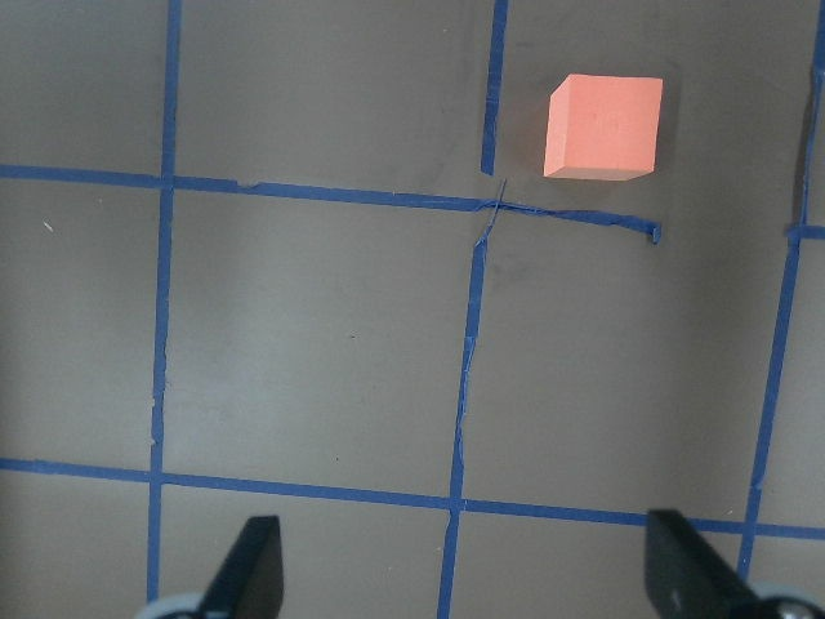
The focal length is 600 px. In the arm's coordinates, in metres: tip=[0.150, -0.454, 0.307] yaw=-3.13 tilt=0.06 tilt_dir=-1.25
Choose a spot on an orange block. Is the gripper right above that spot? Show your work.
Orange block: at (602, 125)
Spot straight below the gripper: (441, 365)
Offset right in the picture ≈ 0.108 m
Offset up in the picture ≈ 0.166 m
Picture right, in the arm's axes = (cos(yaw), sin(yaw)) = (cos(-3.13), sin(-3.13)) = (-1.000, -0.012)
Picture up, in the arm's axes = (-sin(yaw), cos(yaw)) = (0.012, -1.000)
Move = offset right · picture right + offset up · picture up = 0.108 · (-1.000, -0.012) + 0.166 · (0.012, -1.000) = (-0.106, -0.167) m
Target = tip + move = (0.150, -0.454) + (-0.106, -0.167) = (0.044, -0.621) m
Length of the move = √((-0.106)² + (-0.167)²) = 0.198 m
Lined up (within 0.02 m)? 0.198 ≥ 0.02, so no
